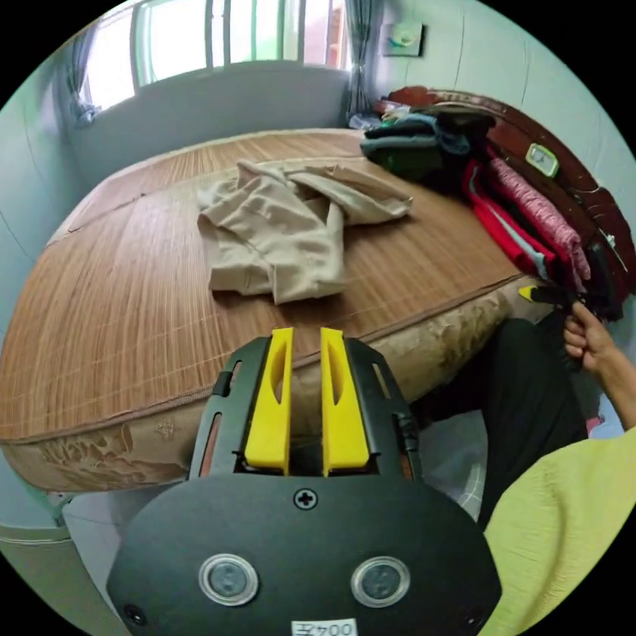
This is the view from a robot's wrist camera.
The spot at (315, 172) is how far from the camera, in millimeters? 621 mm
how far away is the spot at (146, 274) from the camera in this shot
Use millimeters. 467 mm
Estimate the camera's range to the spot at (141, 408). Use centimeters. 27.9 cm
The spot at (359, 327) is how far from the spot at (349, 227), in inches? 14.3 in
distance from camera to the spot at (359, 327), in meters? 0.412 m
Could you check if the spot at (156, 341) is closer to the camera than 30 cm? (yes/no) no
